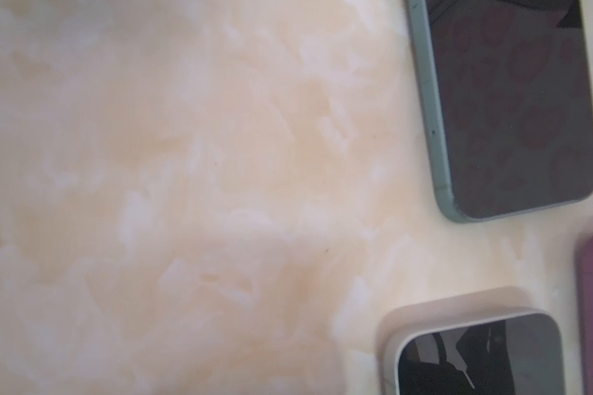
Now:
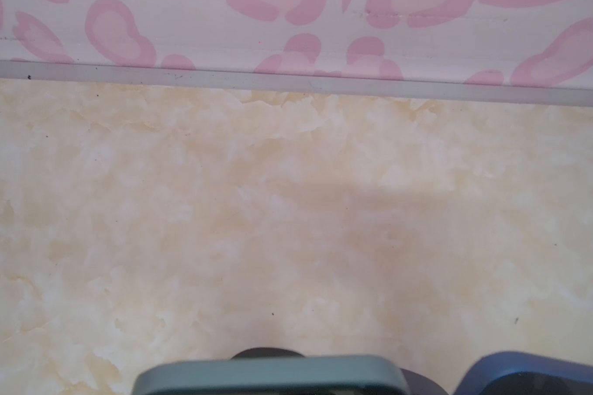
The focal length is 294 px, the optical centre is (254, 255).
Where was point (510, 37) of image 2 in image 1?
out of view
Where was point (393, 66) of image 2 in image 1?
out of view
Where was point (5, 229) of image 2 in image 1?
out of view
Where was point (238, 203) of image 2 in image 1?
out of view
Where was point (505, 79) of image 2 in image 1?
out of view
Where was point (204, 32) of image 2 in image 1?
out of view
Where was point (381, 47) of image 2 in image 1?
out of view
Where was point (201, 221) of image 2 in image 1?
out of view
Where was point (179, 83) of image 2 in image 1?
out of view
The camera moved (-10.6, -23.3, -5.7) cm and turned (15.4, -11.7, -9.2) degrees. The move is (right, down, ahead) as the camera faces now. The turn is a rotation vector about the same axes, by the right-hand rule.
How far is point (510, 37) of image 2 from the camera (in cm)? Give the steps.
Match in image 1: out of view, so can't triangulate
Estimated depth ≈ 23.4 cm
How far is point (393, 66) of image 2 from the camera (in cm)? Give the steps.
Match in image 1: out of view, so can't triangulate
Estimated depth ≈ 26.5 cm
